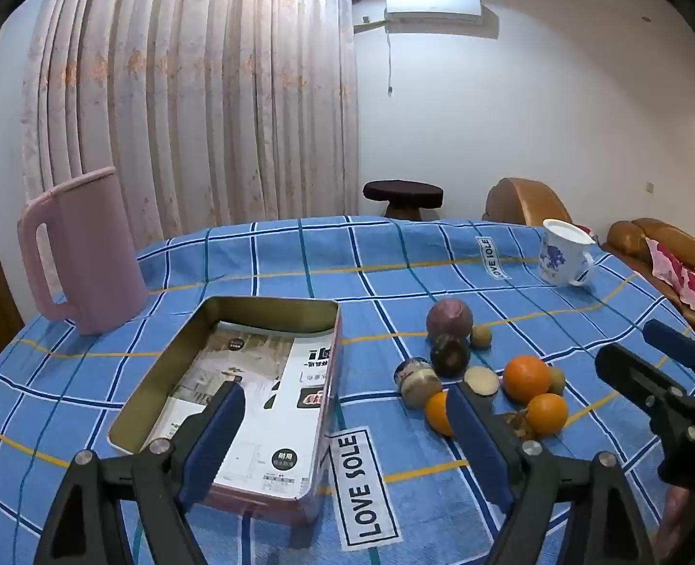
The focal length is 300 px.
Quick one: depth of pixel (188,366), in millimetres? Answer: Around 259 millimeters
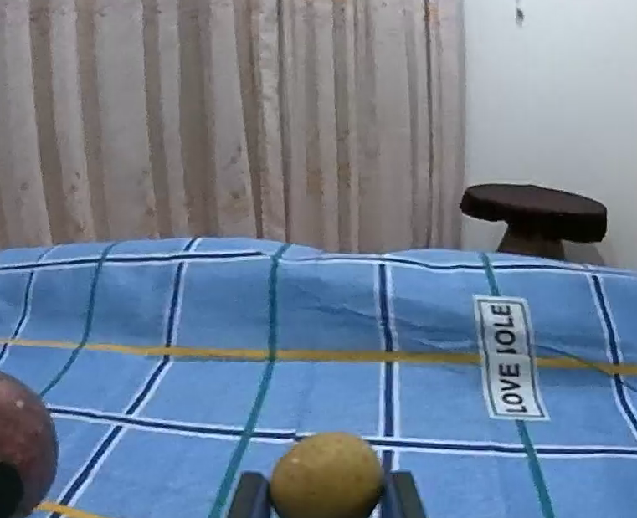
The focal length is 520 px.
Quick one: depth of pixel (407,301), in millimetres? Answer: Around 332 millimeters
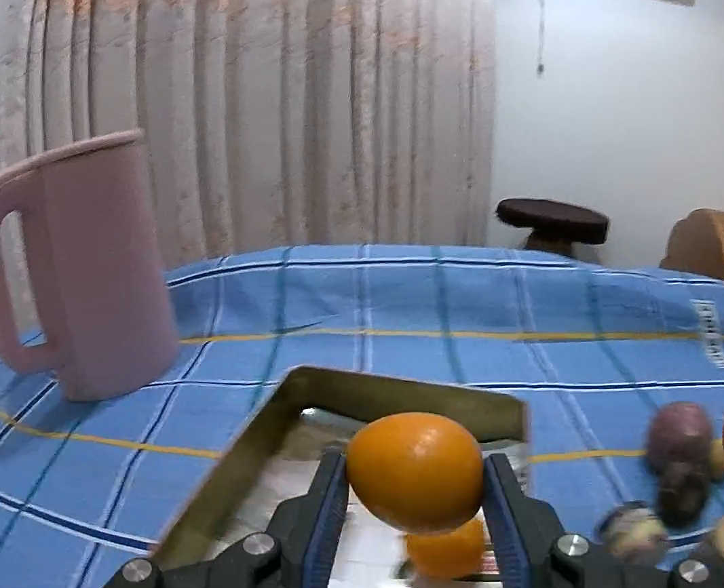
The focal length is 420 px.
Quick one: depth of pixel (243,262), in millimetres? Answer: Around 437 millimeters
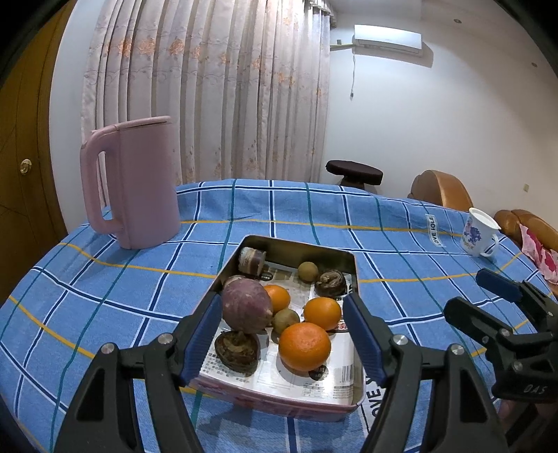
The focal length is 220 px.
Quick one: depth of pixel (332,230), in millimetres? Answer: Around 410 millimeters
